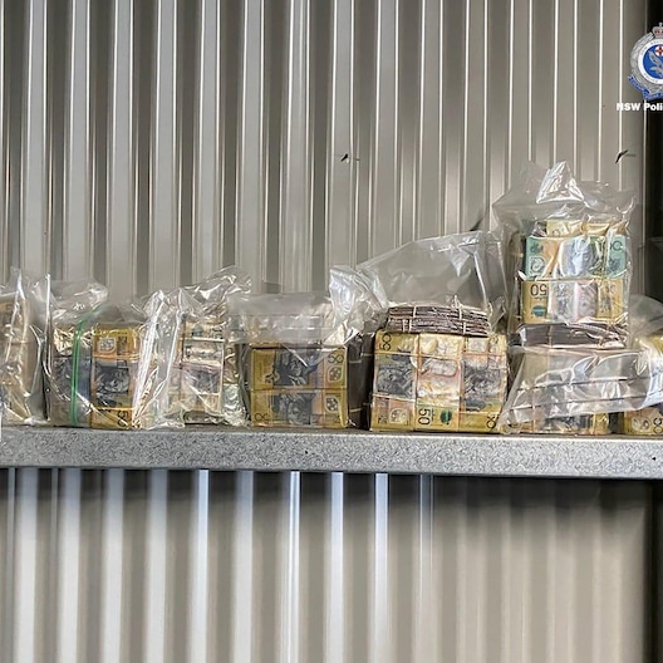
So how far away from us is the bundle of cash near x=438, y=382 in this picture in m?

2.01

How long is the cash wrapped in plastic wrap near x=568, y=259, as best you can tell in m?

0.26

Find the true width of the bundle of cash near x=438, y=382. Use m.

0.19

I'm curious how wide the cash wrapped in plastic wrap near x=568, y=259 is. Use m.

0.18

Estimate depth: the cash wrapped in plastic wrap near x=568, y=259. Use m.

2.02

